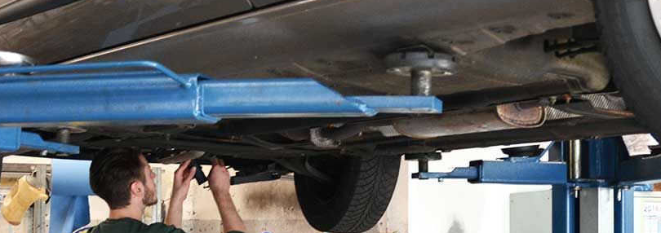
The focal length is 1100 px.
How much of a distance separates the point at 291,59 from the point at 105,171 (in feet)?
4.85

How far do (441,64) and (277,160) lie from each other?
198cm

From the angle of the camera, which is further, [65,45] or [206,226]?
[206,226]

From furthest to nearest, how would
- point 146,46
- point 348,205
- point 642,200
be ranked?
point 642,200, point 348,205, point 146,46

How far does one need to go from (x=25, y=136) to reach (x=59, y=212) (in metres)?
3.50

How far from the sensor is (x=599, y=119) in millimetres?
2862

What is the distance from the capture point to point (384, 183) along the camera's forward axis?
3.85 m

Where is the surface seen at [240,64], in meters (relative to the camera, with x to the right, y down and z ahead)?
(-0.17, -0.10, 2.17)

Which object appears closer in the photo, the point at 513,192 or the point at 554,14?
the point at 554,14

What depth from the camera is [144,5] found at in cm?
216

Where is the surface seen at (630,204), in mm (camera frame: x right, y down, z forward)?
(1167, 343, 4225)

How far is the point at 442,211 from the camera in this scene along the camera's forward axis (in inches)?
248

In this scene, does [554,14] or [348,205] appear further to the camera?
[348,205]

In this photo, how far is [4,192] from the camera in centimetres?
799

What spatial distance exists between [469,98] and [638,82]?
1.07m

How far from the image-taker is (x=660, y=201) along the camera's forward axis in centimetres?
681

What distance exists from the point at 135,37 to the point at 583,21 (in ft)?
3.26

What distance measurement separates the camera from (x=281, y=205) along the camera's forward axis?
7.00m

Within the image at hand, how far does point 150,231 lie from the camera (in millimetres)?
3209

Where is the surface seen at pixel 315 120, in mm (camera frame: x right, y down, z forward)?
(-35, 9, 2637)

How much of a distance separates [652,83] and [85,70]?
88cm

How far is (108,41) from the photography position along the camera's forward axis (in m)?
2.36

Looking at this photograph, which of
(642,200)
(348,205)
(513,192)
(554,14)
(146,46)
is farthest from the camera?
(513,192)
